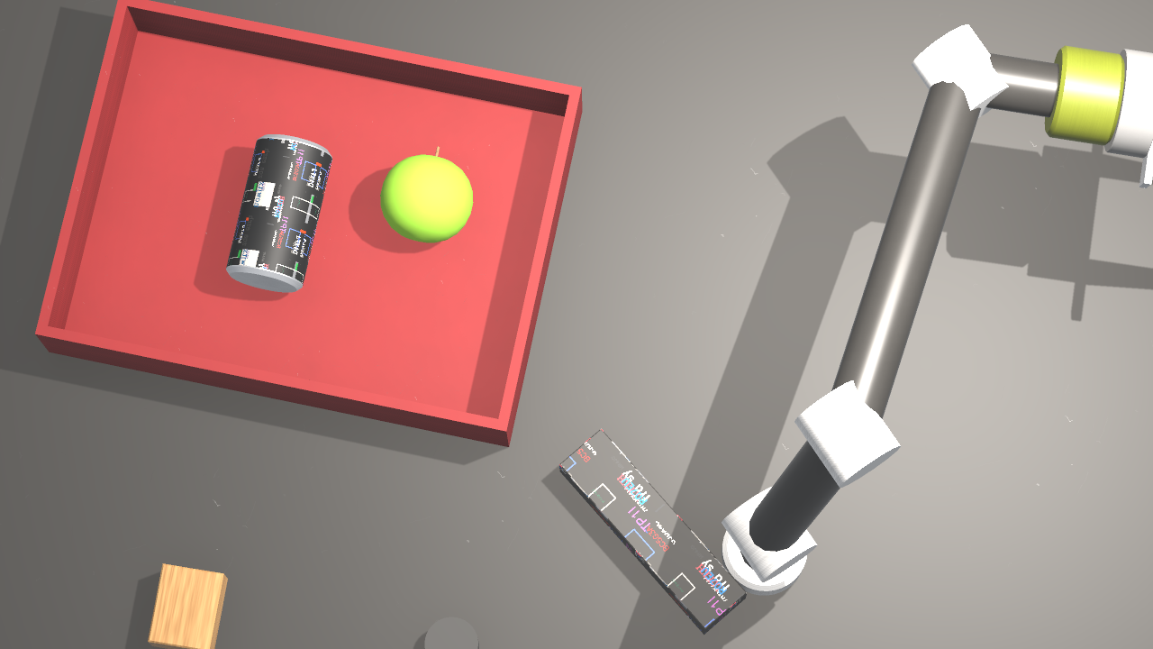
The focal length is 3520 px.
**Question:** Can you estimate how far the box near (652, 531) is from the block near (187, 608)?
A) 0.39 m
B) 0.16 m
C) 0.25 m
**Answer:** A

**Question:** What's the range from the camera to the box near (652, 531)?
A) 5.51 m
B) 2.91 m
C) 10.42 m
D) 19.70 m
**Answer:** B

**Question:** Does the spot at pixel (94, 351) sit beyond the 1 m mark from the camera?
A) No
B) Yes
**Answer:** B

